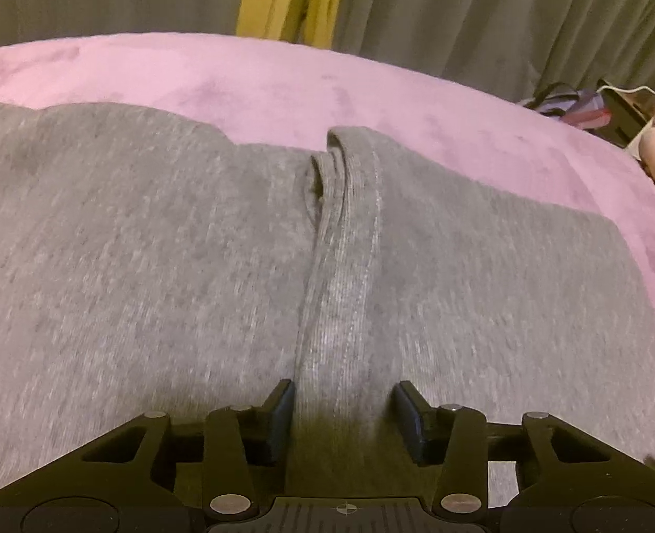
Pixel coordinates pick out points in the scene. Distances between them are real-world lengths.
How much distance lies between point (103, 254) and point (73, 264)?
1.6 centimetres

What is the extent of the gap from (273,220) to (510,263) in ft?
0.42

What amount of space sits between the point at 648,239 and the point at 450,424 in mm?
457

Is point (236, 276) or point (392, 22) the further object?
point (392, 22)

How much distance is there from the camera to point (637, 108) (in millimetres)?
981

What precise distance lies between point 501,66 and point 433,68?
0.26m

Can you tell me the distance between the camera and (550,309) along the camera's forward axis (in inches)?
7.46

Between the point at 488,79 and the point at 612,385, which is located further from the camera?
the point at 488,79

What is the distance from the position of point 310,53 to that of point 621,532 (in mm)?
435

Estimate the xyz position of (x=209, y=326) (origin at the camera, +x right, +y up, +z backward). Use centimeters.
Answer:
(-5.0, -2.4, -15.7)

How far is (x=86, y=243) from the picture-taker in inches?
6.45

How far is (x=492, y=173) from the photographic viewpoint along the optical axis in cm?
33.2

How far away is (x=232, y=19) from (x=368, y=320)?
3.093 feet

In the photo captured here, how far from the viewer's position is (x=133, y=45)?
311 millimetres

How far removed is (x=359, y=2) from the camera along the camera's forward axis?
33.25 inches

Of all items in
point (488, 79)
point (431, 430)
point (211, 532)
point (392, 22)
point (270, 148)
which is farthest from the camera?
point (488, 79)

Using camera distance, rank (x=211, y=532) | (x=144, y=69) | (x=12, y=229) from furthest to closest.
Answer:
(x=144, y=69), (x=12, y=229), (x=211, y=532)

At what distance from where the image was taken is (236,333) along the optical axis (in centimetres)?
15.8

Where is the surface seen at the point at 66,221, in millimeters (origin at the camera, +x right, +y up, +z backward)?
(-133, 25, -166)

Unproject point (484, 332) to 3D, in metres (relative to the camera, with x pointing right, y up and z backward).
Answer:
(0.072, -0.029, -0.168)

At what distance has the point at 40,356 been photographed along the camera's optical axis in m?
0.13

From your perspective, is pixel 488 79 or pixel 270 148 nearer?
pixel 270 148

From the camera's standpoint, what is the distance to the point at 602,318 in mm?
199
